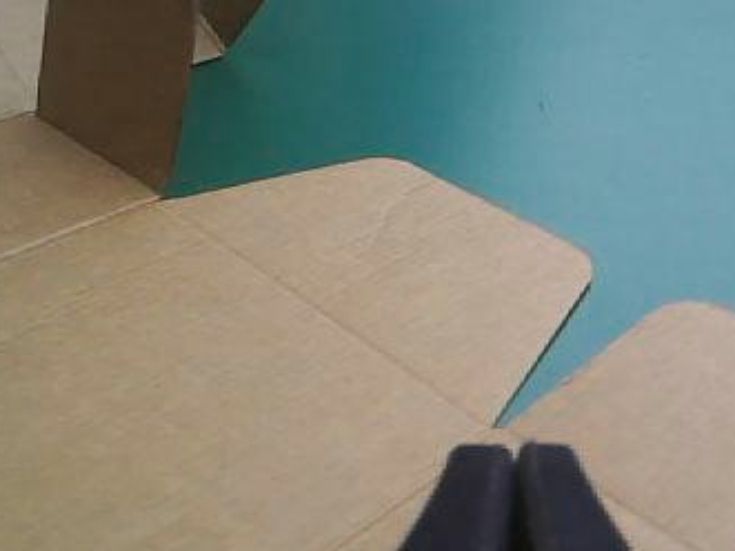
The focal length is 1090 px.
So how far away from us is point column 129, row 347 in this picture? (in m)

About 0.372 metres.

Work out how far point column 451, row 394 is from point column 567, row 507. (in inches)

About 9.9 inches.

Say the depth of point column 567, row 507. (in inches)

About 4.0 inches.

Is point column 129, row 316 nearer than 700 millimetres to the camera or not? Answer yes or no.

Yes.

